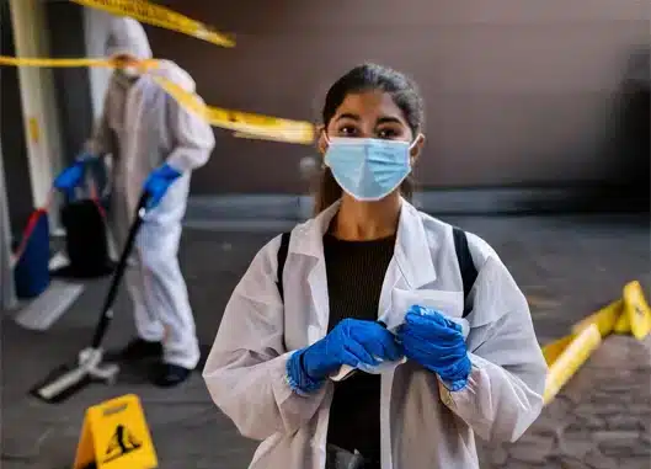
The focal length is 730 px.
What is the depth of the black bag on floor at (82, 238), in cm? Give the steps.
Edge pixels: (84, 198), (83, 279)
True size ≈ 35.1 cm
Size in pixels = √((84 − 83)² + (279 − 198)²) = 81 px
Depth = focal length × true size / size in pixels = 730 × 35.1 / 81 = 316.3 cm
